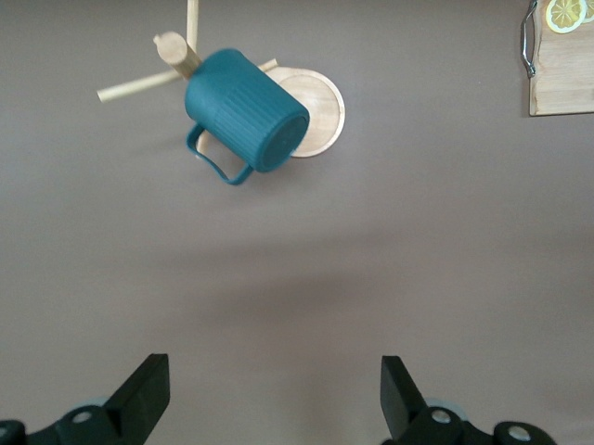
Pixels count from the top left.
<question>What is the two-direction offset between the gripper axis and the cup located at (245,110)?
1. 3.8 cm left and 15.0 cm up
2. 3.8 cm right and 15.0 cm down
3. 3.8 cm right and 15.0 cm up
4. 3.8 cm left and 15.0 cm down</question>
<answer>1</answer>
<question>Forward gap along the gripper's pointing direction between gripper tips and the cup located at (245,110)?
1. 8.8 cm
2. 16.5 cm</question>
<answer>2</answer>
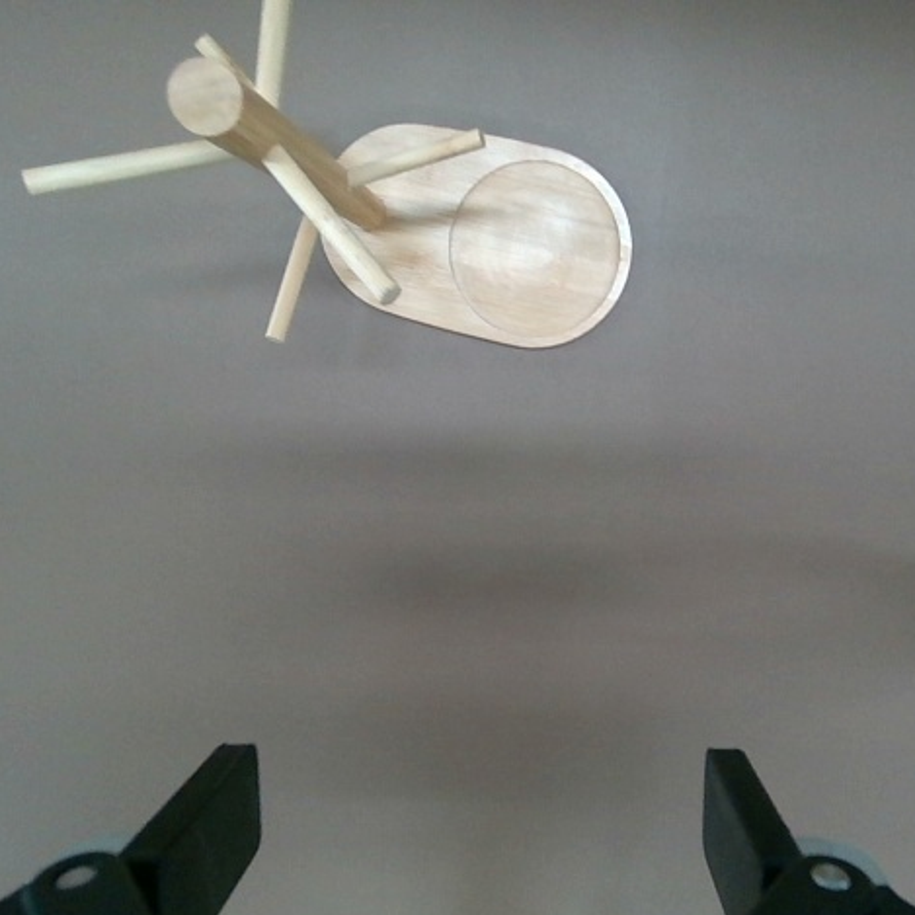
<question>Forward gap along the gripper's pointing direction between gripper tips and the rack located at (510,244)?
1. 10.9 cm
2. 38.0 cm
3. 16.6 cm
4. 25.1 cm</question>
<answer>2</answer>
